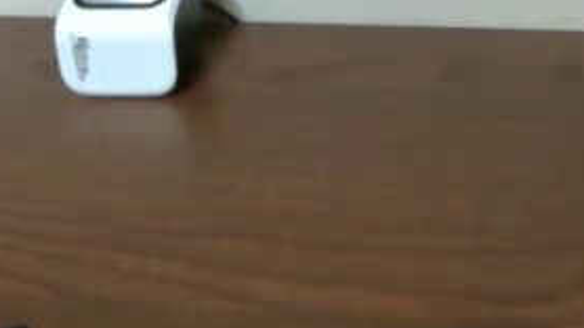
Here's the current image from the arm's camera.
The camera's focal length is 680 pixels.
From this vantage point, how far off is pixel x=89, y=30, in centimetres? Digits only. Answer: 49.7
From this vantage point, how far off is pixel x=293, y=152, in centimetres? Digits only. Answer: 44.7
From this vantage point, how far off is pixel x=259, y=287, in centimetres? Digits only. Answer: 34.8
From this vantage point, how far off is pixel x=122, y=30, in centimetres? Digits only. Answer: 49.2
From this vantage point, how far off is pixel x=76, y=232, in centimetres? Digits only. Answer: 39.7
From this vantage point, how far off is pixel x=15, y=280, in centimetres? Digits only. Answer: 36.9
